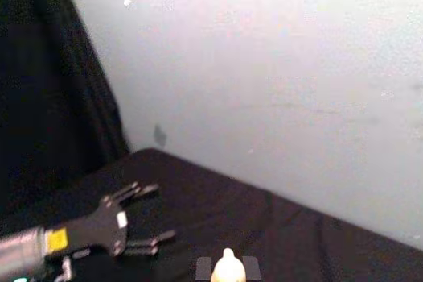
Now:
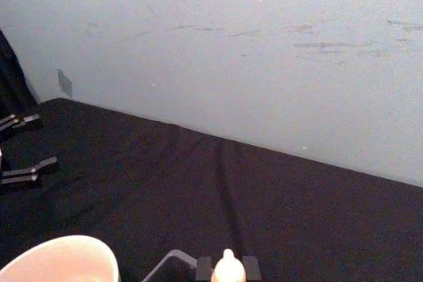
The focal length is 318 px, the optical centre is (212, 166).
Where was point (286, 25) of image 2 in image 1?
[413, 118]
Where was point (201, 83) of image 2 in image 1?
[304, 157]
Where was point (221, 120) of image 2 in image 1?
[321, 194]
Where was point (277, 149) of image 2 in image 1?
[383, 232]
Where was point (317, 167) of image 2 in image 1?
out of view
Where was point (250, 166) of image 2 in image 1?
[355, 249]
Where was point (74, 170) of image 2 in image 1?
[171, 227]
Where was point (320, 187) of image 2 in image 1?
out of view
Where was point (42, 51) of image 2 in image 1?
[144, 106]
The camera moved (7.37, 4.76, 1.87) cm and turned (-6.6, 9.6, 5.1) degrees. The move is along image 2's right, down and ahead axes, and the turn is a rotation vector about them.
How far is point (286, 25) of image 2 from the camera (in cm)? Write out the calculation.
In image 1: (413, 118)
Lens distortion: small
With the camera's turn undone = (413, 118) rotated by (6.6, -9.6, -5.1) degrees = (343, 71)
Disparity in x = 343 - 286 = 57 px
Pixels from centre = 343 - 212 = 131 px
Depth = (focal length * move right - pixels from centre * move ahead) / disparity = (318 * 7.37 - 131 * 1.87) / 57 = (2343.66 - 244.97) / 57 = 2098.69 / 57 = 36.8 cm
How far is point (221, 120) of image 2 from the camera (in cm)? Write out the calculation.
In image 1: (321, 194)
Lens distortion: small
With the camera's turn undone = (321, 194) rotated by (6.6, -9.6, -5.1) degrees = (264, 150)
Disparity in x = 264 - 221 = 43 px
Pixels from centre = 264 - 212 = 52 px
Depth = (focal length * move right - pixels from centre * move ahead) / disparity = (318 * 7.37 - 52 * 1.87) / 43 = (2343.66 - 97.24) / 43 = 2246.42 / 43 = 52.2 cm
